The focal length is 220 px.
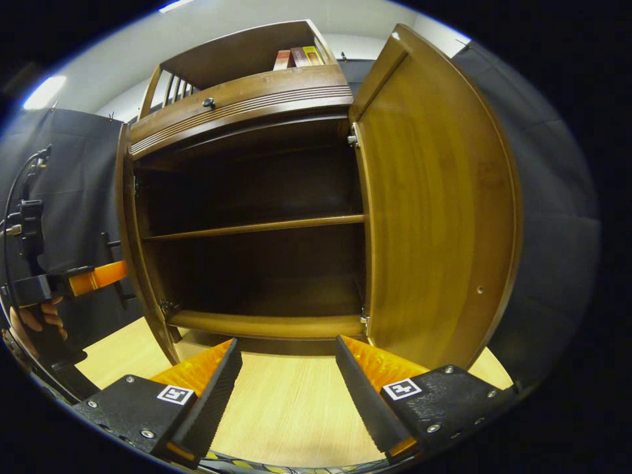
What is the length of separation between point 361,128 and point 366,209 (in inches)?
5.89

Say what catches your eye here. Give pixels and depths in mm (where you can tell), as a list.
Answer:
- drawer knob (209, 103): 308 mm
- light wooden floor (285, 409)
- shelf (252, 228): 366 mm
- wooden shoe cabinet (252, 106): 326 mm

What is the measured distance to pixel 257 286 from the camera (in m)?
0.744

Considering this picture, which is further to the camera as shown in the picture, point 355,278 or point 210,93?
point 355,278

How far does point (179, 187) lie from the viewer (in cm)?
59.5

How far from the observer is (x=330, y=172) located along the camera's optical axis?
0.666 meters

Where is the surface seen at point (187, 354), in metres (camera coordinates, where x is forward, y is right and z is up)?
(0.435, -0.357, -0.395)

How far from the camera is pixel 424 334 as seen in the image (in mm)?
163

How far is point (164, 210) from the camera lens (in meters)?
0.519

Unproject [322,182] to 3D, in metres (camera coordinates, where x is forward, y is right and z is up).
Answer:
(0.675, 0.027, 0.203)

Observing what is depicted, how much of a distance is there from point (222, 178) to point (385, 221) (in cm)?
63.8

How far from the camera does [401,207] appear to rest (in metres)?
0.215

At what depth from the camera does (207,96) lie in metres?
0.327

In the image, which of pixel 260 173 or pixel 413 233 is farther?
pixel 260 173

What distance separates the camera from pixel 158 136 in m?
0.339

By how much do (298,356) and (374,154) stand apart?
522mm

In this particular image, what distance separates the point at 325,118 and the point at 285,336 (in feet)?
1.717

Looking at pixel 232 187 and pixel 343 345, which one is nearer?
pixel 343 345
